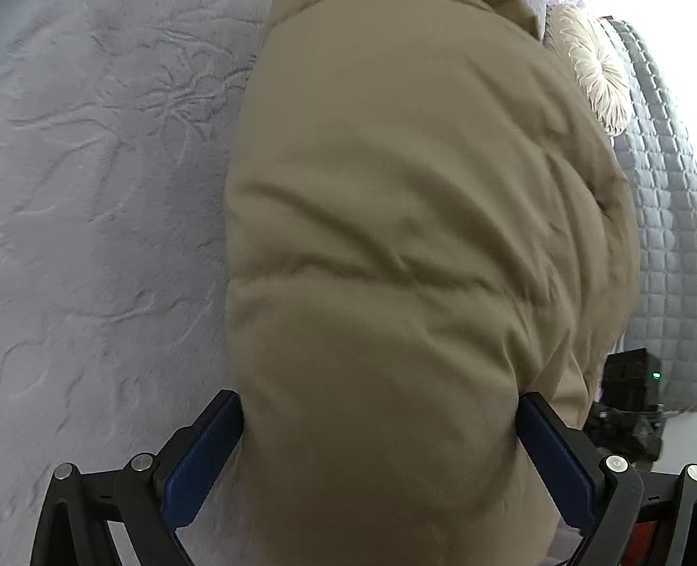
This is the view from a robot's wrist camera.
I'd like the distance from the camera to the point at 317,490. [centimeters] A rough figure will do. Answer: 9
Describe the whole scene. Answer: A puffy khaki fabric item lies across a grey cloth with a raised, wrinkled pattern, with gripper fingers on either side of it. A cream pleated item and a grey quilted item are at the upper right. A black device sits at the right edge, with a bit of something red-orange below it.
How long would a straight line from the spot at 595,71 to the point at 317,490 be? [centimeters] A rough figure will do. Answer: 91
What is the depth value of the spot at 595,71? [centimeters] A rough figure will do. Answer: 48
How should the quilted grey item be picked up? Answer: Pinch a good fold of its fabric gently and lift slowly so the stitching isn't strained.
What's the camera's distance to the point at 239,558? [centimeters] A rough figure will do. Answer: 11
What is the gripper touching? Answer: Its two fingers are pressing on the sides of a puffy, brownish-khaki fabric item.
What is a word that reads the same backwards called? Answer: It is called a palindrome, such as "level".
